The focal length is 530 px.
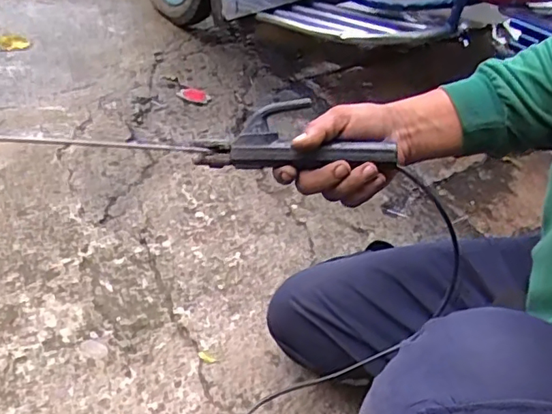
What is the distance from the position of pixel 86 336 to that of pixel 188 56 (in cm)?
101.8

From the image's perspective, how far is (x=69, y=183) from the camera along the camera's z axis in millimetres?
935

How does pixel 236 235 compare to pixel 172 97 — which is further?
pixel 172 97

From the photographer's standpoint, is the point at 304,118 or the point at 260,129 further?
the point at 304,118

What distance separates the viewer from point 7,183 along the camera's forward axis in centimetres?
91.7

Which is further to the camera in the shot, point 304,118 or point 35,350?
point 304,118

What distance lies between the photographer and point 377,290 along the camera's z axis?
1.947ft

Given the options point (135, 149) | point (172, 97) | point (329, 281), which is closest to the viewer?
point (329, 281)

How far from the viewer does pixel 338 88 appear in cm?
153.6

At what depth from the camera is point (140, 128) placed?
3.799 ft

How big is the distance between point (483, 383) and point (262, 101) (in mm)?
1261

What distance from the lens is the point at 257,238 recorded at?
3.042 ft

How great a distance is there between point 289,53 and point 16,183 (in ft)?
3.374

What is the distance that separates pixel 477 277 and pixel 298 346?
0.230 metres

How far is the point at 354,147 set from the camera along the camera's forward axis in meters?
0.495

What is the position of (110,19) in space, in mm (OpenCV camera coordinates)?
(-516, -587, 1667)

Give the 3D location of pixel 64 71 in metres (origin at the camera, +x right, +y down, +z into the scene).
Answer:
(-0.513, -0.330, 1.293)

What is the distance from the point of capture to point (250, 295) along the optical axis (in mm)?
819

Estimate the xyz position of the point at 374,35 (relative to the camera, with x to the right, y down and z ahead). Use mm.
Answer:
(219, -380, 1184)

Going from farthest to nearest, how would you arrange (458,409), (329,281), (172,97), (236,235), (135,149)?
1. (172,97)
2. (135,149)
3. (236,235)
4. (329,281)
5. (458,409)

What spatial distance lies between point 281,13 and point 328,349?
1.026 m

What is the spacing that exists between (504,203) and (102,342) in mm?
956

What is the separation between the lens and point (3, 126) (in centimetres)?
106.7
